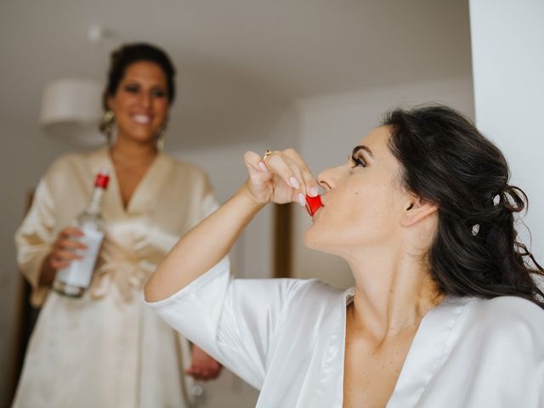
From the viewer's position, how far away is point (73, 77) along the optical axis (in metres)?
3.19

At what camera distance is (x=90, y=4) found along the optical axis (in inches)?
93.6

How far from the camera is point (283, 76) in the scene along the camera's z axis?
3098 mm

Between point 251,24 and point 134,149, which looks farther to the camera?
point 251,24

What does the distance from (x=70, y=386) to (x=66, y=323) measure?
172 mm

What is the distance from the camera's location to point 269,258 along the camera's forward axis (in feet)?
13.2

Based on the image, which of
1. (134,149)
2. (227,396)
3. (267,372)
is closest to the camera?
(267,372)

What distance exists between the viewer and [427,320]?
2.71ft

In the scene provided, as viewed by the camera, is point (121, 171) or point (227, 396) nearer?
point (121, 171)

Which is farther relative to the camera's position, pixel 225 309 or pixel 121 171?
pixel 121 171

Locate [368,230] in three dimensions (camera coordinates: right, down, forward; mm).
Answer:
(171, 47, 909)

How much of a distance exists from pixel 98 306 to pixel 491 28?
1219 mm

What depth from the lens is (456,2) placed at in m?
2.31

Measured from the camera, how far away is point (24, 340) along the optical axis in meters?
3.90

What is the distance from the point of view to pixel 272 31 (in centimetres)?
258

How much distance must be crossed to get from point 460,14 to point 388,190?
182cm

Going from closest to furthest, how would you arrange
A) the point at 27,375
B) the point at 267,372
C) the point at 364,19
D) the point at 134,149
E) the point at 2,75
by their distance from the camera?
1. the point at 267,372
2. the point at 27,375
3. the point at 134,149
4. the point at 364,19
5. the point at 2,75

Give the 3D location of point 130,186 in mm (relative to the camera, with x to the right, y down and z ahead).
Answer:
(-449, -55, 1631)

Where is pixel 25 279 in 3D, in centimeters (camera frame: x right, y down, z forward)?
(-191, 58, 397)

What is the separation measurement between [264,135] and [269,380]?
3.28 m

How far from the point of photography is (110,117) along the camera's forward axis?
5.85 feet

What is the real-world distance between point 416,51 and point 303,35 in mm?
637

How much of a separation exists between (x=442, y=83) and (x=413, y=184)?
238cm
